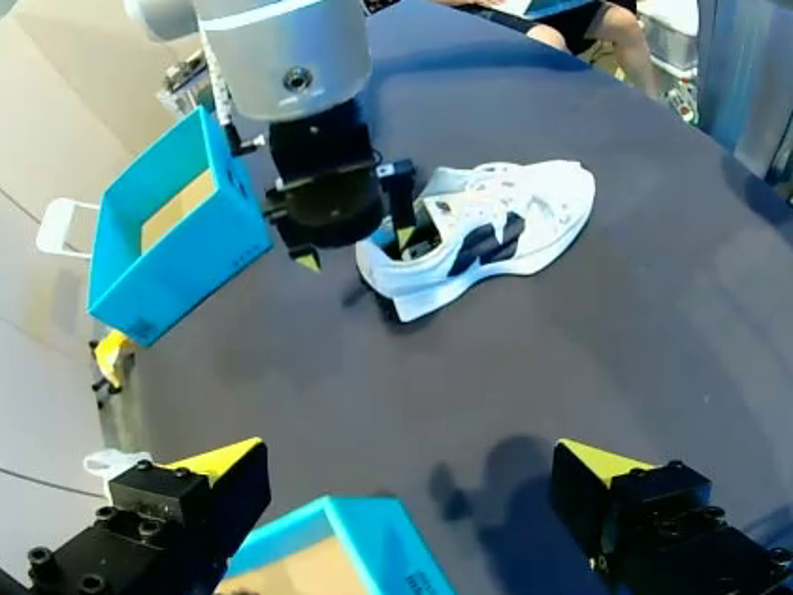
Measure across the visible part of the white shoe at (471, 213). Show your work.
Real size ≈ 12.2 cm
Opposite edges: (455, 170), (495, 274)
Size in the image = √((495 - 455)² + (274 - 170)²) = 111 px
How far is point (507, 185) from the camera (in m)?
0.40
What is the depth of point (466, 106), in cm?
61.5
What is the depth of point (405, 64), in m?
0.74
